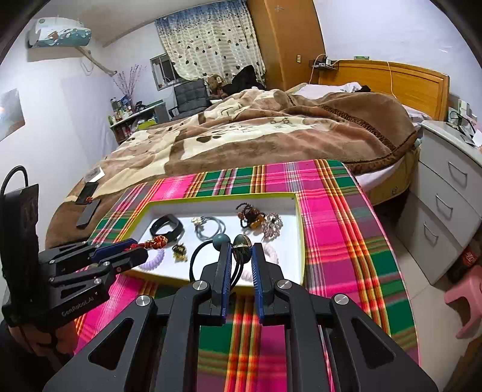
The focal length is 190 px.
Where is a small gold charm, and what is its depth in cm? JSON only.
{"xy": [180, 251], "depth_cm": 25.3}
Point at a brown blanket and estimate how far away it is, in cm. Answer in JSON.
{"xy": [271, 130], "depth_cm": 77.4}
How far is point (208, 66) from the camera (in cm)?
204.5
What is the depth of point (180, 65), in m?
1.939
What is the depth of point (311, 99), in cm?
110.1
